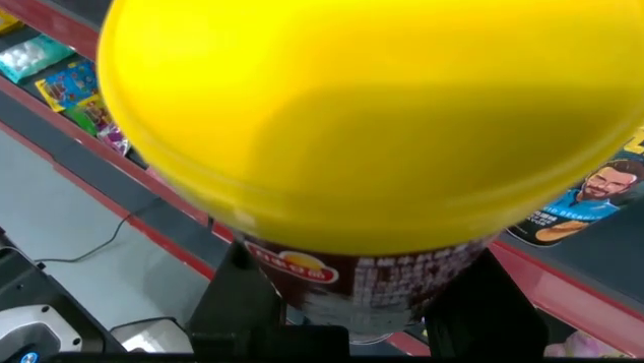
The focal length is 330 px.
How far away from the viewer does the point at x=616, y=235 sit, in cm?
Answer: 28.9 centimeters.
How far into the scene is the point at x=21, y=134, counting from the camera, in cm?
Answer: It's about 127.1 centimeters away.
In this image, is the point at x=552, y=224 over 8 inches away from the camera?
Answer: Yes.
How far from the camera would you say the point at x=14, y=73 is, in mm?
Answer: I'd estimate 884 millimeters.
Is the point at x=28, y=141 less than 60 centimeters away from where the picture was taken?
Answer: No.
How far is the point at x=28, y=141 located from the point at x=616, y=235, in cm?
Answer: Roughly 170.3 centimeters in a straight line.
